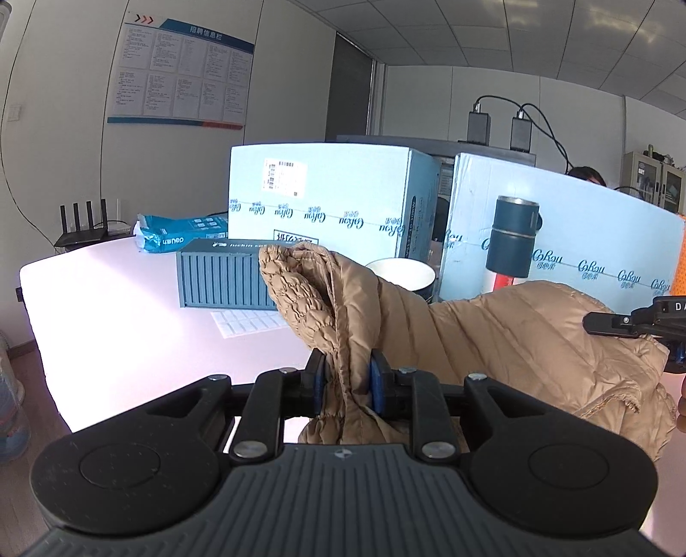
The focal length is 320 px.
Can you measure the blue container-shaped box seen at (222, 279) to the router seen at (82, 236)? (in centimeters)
133.2 centimeters
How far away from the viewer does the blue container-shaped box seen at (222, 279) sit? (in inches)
Roughly 18.9 inches.
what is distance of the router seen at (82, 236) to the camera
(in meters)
The camera is 1.193 meters from the router seen at (82, 236).
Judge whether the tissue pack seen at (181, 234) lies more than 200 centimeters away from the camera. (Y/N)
N.
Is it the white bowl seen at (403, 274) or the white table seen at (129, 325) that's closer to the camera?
The closer one is the white table.
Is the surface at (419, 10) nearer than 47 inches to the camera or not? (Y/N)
N.
